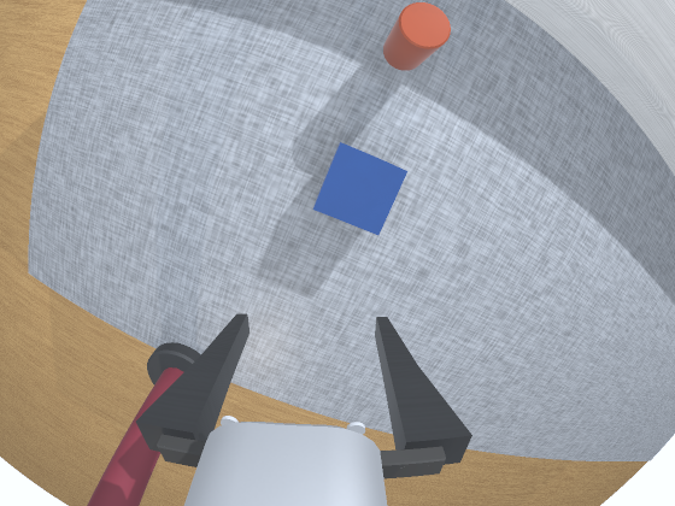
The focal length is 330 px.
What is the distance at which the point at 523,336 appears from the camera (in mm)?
364

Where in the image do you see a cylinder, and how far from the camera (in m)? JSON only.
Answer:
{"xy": [416, 35], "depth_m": 0.191}

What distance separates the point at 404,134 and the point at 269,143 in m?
0.13

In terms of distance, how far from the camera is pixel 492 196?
30.8cm

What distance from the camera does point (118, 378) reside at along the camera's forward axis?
4.402 ft

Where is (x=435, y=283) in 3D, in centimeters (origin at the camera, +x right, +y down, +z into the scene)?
(10.5, 3.2, 33.8)

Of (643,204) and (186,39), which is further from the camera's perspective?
(643,204)

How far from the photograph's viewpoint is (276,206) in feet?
1.01

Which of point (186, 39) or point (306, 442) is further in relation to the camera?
point (186, 39)

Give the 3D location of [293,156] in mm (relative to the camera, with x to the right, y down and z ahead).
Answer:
(-41, -90, 294)

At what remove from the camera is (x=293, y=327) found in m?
0.35

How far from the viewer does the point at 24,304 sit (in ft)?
3.96

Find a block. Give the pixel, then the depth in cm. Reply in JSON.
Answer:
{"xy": [359, 188], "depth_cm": 24.9}

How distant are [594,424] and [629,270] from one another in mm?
348

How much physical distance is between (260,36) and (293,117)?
0.289ft

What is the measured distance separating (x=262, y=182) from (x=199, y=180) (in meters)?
0.07

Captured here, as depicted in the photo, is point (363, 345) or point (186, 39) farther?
point (363, 345)

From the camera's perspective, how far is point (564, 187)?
0.995 feet

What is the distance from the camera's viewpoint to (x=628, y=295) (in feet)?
1.15
